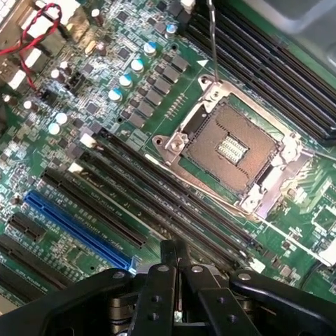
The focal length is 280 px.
### Is the gap between the camera and the empty processor socket at pixel (230,147) smaller than 30 centimetres? Answer in JSON.
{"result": true}

### distance from camera to pixel (122,318) in cm? Answer in JSON.
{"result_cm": 9.8}

### For the log: distance between the empty processor socket at pixel (230,147) and pixel (122,318) in cm? Answer in JSON.
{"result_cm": 14.5}

### Estimate the camera's range to pixel (175,141). (in cm) Answer in JSON.
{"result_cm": 19.9}

### From the camera, how far is pixel (227,225) in cm? Answer in JSON.
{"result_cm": 20.7}

